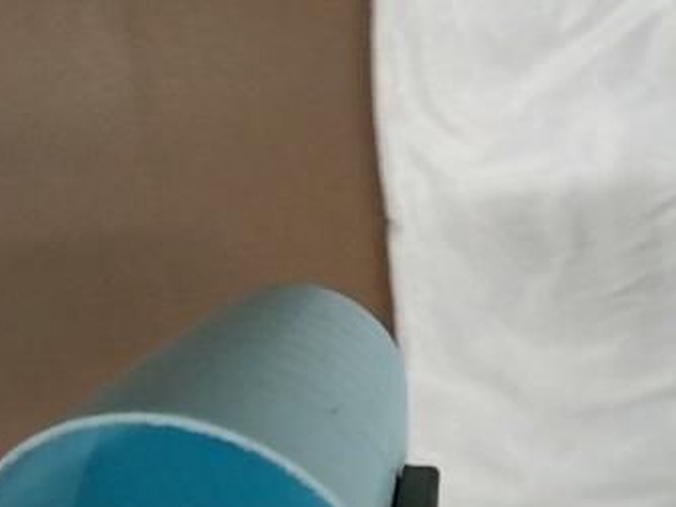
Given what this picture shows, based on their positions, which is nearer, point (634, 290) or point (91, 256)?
point (634, 290)

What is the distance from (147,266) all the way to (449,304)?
0.143 meters

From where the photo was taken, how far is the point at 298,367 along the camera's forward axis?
144 mm

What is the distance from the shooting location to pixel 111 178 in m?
0.374

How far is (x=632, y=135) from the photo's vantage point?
0.336 metres

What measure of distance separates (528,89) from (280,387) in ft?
0.793

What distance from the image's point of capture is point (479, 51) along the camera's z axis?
0.334m

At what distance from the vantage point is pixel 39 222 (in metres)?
0.383

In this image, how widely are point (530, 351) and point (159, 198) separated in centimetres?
18.7

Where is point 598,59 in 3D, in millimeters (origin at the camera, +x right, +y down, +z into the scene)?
(114, -85, 330)

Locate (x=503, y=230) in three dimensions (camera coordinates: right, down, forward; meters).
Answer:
(0.077, -0.011, 0.352)

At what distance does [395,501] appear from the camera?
146 mm

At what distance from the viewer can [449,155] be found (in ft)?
1.134

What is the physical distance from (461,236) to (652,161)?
93 millimetres

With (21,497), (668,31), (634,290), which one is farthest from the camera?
(634,290)

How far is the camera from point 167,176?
371mm

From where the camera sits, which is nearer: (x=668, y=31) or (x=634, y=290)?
(x=668, y=31)
